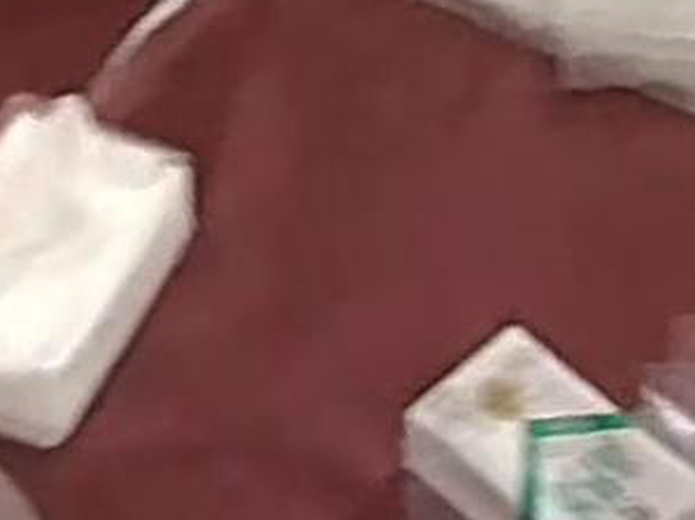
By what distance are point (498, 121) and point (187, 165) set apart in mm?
154

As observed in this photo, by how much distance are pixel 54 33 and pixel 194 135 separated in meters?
0.117

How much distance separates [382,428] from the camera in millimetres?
655

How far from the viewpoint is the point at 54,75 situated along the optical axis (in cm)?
78.9

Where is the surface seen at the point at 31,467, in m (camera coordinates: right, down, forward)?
(-0.134, 0.088, 0.656)

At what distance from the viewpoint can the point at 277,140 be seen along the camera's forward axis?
726 millimetres

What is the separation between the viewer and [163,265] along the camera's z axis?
68.7cm

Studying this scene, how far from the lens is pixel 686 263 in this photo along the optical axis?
27.89 inches

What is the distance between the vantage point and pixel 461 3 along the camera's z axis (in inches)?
31.67

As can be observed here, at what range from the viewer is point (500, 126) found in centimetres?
74.0

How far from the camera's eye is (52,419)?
0.636m

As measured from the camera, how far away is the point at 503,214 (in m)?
0.709

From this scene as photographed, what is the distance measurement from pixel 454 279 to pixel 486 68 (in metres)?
0.129

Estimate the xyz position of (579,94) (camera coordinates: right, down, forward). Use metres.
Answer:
(0.113, -0.081, 0.760)

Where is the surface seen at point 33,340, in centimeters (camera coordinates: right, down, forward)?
(-12.7, 3.3, 62.8)

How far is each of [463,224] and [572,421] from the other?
124mm
